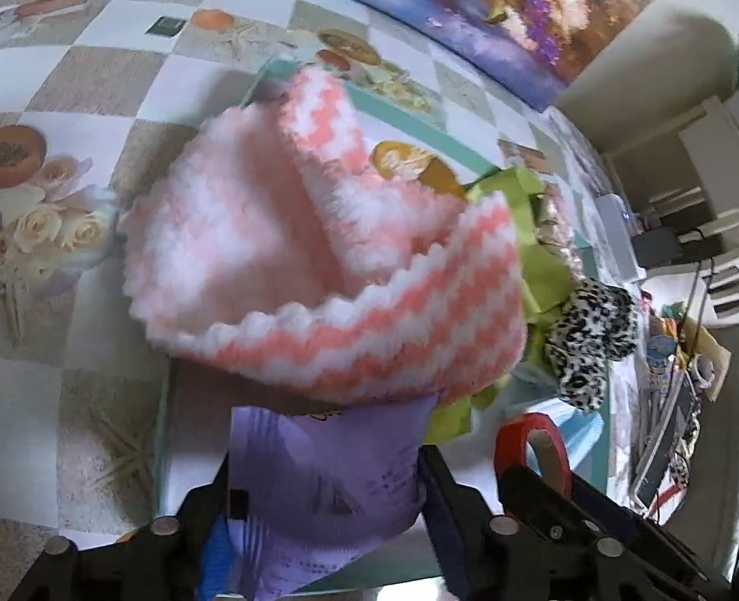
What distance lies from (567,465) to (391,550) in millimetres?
103

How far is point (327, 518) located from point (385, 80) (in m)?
0.277

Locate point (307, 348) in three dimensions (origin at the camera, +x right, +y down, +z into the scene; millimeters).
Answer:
(-16, 13, 99)

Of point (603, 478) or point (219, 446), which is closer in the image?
point (219, 446)

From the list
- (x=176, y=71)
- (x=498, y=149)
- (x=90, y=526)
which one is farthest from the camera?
(x=498, y=149)

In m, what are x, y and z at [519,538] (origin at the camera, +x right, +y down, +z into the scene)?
(0.034, 0.050, 0.066)

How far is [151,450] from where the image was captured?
114mm

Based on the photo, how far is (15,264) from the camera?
10.1 centimetres

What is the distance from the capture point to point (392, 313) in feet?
0.356

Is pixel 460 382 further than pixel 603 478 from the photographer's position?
No

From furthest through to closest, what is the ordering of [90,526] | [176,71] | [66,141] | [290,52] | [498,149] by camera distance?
[498,149] > [290,52] > [176,71] > [66,141] > [90,526]

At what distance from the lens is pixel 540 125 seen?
388 mm

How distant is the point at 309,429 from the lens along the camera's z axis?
0.095 meters

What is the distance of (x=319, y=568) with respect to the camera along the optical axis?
3.22 inches

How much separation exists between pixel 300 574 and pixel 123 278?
4.87 inches

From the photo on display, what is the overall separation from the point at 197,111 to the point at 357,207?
126 millimetres

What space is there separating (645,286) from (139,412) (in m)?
0.604

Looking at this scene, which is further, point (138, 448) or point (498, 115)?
point (498, 115)

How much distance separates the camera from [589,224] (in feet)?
1.265

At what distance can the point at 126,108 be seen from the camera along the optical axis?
14.4 centimetres

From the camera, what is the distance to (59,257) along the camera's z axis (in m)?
0.113

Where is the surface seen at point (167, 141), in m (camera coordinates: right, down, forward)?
(-0.093, -0.080, 0.151)
